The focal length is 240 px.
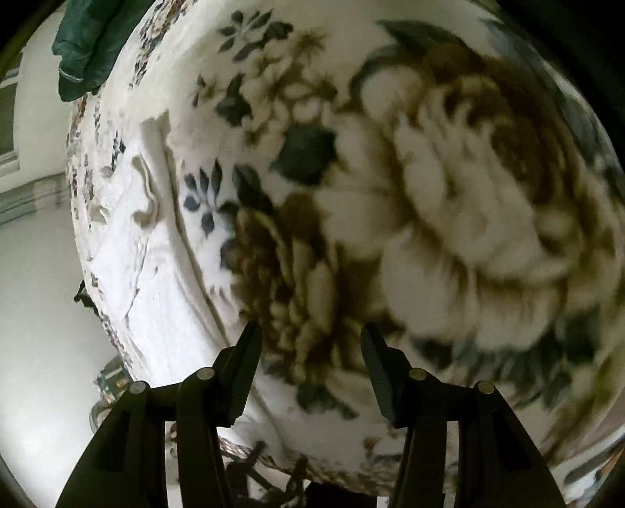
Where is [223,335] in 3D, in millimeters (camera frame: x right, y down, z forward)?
(-92, 73, 240)

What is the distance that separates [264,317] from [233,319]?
4.5cm

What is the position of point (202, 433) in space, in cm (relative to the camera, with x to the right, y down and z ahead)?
(-2.8, 4.3, 4.7)

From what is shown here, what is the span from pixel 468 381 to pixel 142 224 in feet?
1.192

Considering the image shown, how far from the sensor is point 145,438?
0.043 meters

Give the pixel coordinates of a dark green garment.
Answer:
[86, 43]

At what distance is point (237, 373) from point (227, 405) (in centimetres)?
1.6

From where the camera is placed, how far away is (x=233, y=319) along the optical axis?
223 millimetres

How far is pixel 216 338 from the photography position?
239 millimetres

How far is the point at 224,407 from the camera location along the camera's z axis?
0.064m

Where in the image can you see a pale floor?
(35,313)

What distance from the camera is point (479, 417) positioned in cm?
4.8

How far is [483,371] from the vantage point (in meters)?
0.110

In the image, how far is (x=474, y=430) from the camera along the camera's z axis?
0.153ft

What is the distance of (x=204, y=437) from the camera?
46 millimetres
